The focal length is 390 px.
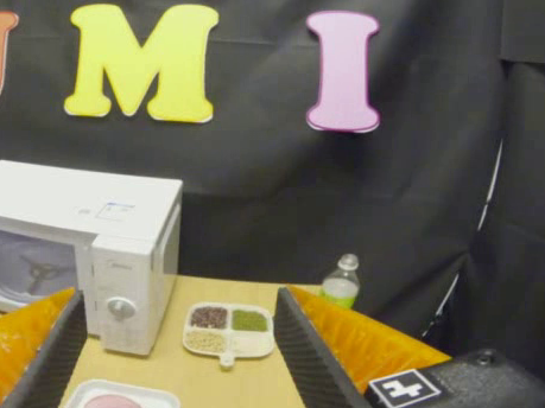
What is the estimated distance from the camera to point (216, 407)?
0.482 metres

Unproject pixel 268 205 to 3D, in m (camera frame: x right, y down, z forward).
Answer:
(-0.008, 0.005, 0.864)

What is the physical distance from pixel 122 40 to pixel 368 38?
21.85 inches

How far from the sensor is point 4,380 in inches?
2.82

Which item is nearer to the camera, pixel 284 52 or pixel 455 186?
pixel 284 52

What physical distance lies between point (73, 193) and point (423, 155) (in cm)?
76.6

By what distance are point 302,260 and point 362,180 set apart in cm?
25.8

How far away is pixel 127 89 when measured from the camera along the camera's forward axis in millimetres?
750

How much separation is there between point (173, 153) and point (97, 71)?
0.904 ft

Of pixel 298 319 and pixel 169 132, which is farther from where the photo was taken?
pixel 169 132

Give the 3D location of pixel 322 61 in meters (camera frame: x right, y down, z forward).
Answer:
(0.122, -0.341, 0.765)

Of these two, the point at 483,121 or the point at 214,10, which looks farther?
the point at 483,121

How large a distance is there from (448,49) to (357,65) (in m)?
0.256

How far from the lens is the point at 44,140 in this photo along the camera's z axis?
754 millimetres

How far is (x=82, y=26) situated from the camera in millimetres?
682

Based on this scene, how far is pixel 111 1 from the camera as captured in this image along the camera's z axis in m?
0.673

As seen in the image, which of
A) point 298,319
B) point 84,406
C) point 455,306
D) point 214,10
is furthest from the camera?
point 455,306

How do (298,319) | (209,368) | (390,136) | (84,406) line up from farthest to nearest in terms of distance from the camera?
(390,136) → (209,368) → (84,406) → (298,319)

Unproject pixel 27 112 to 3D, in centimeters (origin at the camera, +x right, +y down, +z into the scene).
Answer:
(-56.2, -23.4, 72.1)

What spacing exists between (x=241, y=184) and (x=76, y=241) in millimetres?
436

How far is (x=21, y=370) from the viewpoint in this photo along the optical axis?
0.261 feet

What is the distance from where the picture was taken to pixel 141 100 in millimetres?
764

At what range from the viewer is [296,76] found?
0.776 m
